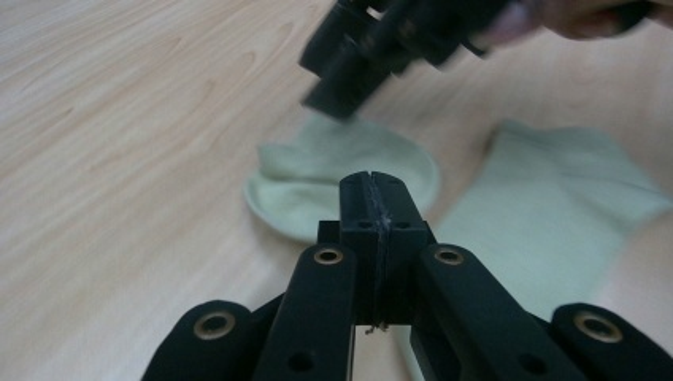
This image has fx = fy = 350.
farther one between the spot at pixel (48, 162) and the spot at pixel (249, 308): The spot at pixel (48, 162)
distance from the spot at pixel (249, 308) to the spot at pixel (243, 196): 6.4 cm
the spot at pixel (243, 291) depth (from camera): 16.4 cm
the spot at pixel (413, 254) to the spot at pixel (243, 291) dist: 11.2 cm
